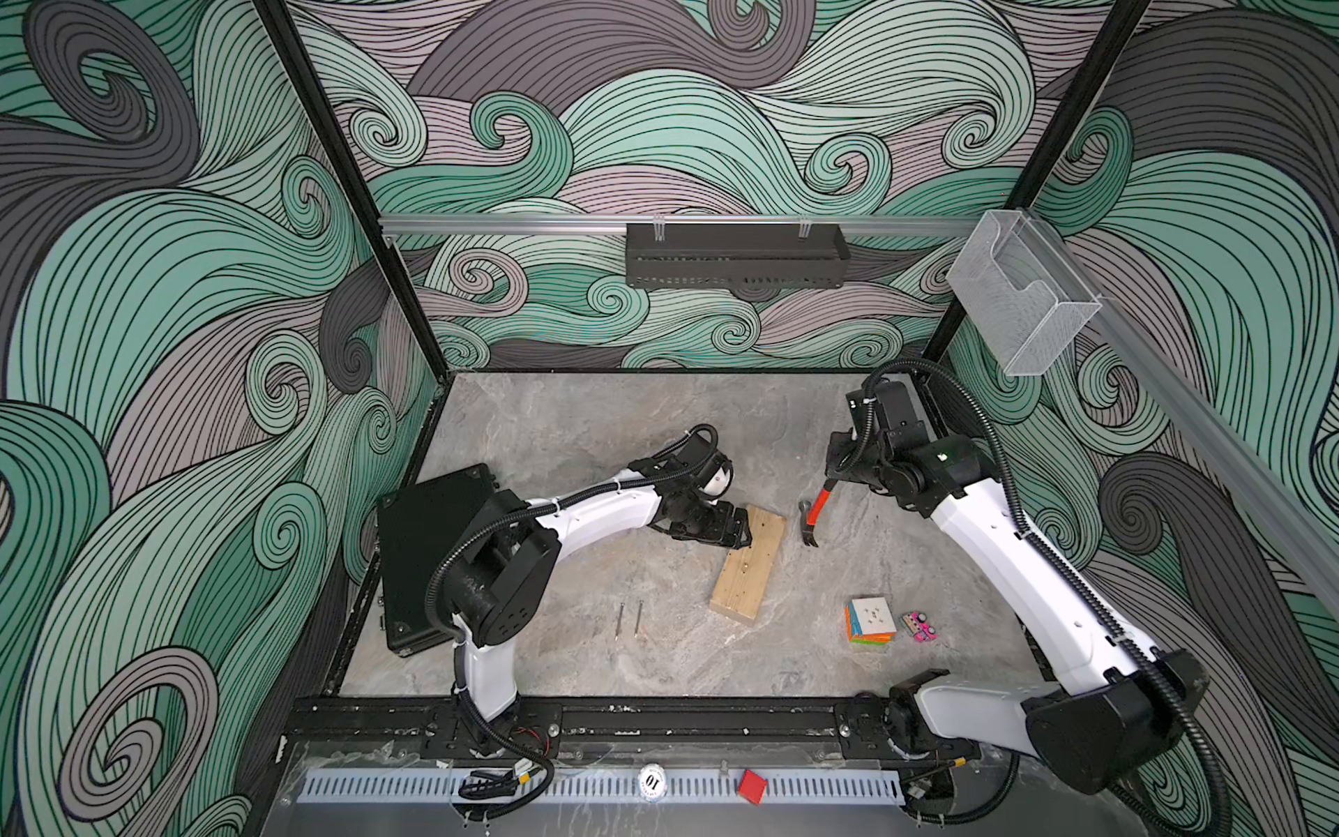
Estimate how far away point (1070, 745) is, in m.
0.421
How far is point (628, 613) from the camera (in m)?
0.866
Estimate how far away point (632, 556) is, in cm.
93.6
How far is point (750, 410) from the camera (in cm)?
115.9
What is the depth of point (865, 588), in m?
0.890
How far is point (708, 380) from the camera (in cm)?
122.4
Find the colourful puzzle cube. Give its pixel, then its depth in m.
(867, 621), 0.803 m
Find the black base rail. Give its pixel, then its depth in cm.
(840, 725), 74.9 cm
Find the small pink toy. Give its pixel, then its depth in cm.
(916, 622), 83.0 cm
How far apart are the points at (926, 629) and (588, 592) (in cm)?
56.3
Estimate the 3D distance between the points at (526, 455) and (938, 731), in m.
0.832
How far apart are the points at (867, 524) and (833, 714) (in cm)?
34.8
